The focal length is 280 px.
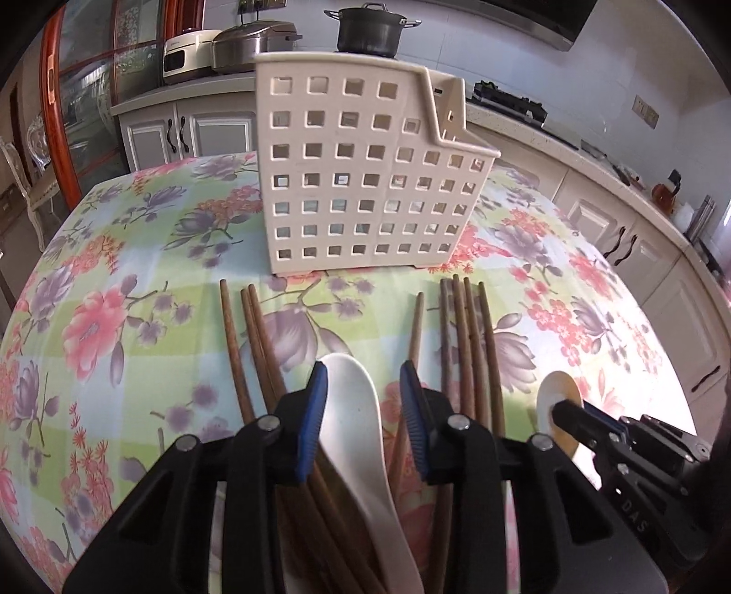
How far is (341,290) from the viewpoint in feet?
0.65

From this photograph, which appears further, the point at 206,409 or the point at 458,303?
the point at 458,303

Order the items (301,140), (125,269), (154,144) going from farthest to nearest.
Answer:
(154,144)
(125,269)
(301,140)

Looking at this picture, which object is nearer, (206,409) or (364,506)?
(364,506)

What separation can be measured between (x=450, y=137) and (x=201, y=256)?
220mm

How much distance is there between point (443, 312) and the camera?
0.639 feet

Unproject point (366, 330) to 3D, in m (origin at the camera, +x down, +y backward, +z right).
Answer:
(0.019, -0.180, 0.002)

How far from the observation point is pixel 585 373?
0.586 feet

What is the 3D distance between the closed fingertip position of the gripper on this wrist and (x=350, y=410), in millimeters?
22

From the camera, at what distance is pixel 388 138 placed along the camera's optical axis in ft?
0.43

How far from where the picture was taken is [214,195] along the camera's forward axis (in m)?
0.26

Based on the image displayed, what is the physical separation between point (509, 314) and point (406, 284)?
0.09m

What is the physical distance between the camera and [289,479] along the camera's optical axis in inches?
2.54

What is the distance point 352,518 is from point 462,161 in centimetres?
20.0

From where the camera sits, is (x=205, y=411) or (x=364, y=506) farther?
(x=205, y=411)

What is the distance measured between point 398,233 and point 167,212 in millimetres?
244

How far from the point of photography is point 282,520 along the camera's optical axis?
99mm

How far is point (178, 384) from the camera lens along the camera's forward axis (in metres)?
0.14

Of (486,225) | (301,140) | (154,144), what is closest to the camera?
(301,140)

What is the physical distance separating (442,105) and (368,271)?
0.15 metres

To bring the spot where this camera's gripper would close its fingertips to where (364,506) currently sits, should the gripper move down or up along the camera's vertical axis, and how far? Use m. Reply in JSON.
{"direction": "down", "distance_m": 0.056}

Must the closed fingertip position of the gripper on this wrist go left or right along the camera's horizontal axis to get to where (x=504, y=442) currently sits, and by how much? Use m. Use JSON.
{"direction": "right", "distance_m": 0.042}

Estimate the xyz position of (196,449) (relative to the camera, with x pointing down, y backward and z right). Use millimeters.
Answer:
(43, -62, -48)

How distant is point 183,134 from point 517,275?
0.98 m

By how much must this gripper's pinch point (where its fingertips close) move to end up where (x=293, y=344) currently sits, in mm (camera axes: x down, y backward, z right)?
(-9, -36, -43)

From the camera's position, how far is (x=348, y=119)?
0.12 meters

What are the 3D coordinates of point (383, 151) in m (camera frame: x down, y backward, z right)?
(-0.081, -0.138, 0.010)
